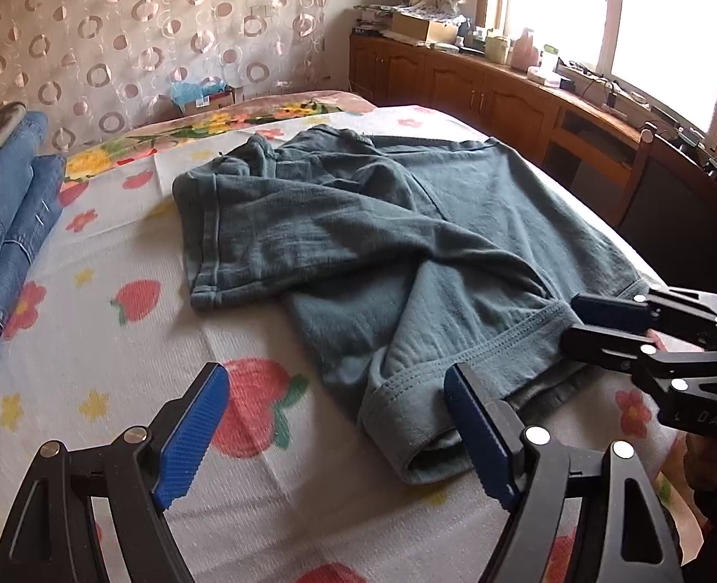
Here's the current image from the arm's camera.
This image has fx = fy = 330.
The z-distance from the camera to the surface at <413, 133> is 0.348 m.
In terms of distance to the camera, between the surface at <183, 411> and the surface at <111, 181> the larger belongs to the surface at <111, 181>.
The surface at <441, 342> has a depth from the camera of 0.150 m.
